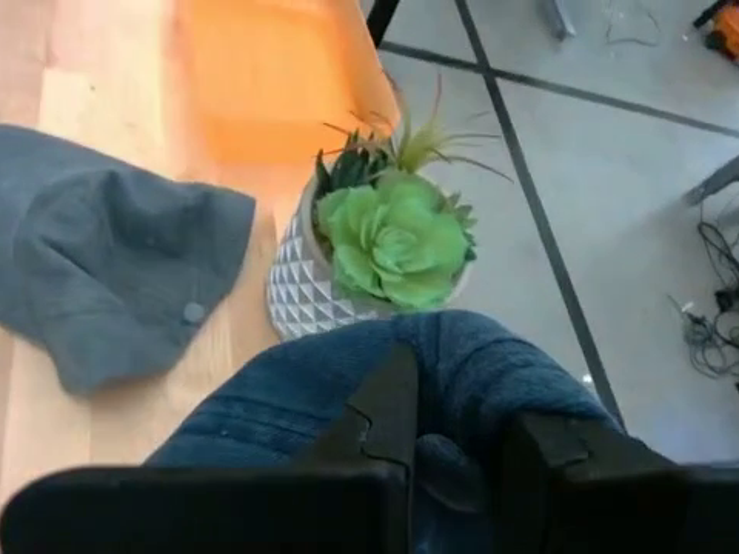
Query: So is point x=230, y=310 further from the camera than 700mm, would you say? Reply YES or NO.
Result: NO
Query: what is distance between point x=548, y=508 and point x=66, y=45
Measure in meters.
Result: I'd say 0.564m.
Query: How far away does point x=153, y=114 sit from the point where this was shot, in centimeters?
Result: I'd say 46.8cm.
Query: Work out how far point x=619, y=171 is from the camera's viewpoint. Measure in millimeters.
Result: Maybe 2350mm.
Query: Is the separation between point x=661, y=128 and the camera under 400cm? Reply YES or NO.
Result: YES
